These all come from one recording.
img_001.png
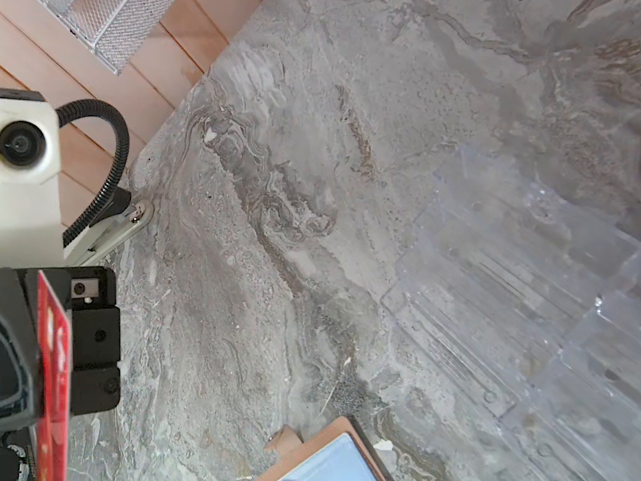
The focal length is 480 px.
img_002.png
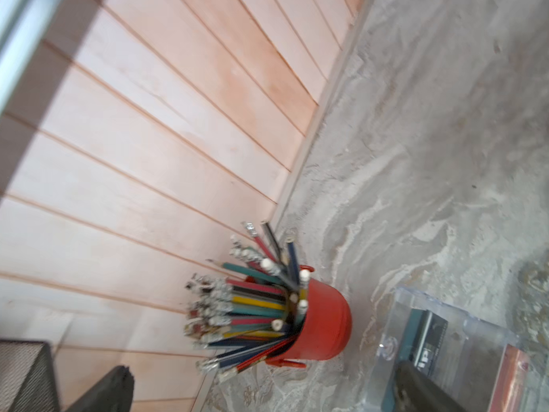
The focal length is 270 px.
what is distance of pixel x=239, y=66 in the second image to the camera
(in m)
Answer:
0.414 meters
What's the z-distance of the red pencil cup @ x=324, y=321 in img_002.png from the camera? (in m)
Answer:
0.276 meters
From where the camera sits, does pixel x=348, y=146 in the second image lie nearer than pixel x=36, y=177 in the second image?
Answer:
No
